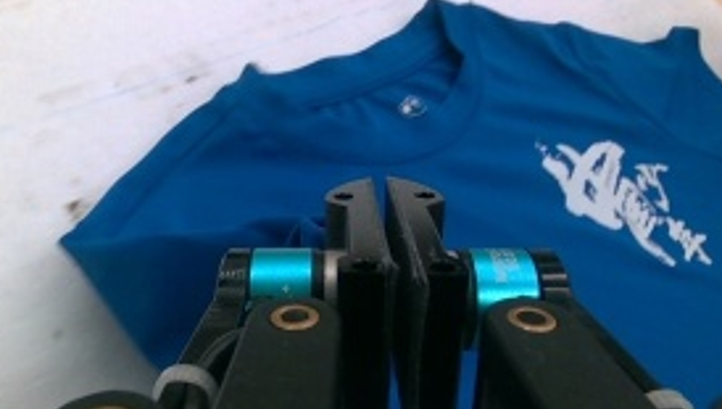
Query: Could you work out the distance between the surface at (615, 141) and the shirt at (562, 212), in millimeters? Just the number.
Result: 70
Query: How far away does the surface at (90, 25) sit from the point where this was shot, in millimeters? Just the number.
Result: 230
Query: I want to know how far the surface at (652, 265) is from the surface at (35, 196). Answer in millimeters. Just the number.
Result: 254
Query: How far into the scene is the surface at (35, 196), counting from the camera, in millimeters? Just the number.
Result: 182
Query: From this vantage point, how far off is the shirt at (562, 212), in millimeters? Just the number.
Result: 263
